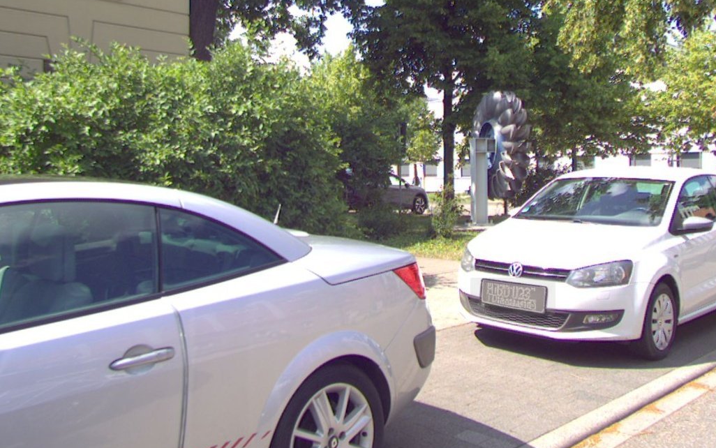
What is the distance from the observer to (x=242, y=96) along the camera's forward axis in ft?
26.3

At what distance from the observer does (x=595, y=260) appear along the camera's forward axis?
5.34 meters

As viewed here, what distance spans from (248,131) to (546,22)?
13.6m

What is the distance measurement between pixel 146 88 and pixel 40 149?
1.33 meters

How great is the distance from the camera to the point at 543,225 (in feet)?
19.8

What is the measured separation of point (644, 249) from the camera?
5497 mm

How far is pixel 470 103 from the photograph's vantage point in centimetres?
1911

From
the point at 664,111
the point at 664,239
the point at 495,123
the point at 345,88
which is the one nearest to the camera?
the point at 664,239

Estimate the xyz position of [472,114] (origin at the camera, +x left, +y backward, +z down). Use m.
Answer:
(-3.20, -19.56, -2.97)

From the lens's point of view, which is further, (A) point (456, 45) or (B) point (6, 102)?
(A) point (456, 45)

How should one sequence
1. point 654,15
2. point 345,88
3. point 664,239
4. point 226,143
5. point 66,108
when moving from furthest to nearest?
point 345,88
point 654,15
point 226,143
point 66,108
point 664,239

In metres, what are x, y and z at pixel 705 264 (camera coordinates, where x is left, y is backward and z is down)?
(-2.93, -6.17, 0.31)

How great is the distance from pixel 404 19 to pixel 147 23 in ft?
24.5

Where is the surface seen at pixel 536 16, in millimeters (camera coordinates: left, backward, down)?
(-4984, -19509, -5628)

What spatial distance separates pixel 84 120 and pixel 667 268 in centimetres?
561

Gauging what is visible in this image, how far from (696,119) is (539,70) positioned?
9.88 metres

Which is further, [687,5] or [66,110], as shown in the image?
[687,5]

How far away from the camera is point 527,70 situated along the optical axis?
1899 cm

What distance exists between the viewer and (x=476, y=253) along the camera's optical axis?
5.89m

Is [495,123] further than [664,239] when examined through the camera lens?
Yes

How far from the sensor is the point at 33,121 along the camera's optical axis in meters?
6.88

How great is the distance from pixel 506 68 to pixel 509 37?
1388mm

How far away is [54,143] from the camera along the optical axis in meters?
7.16
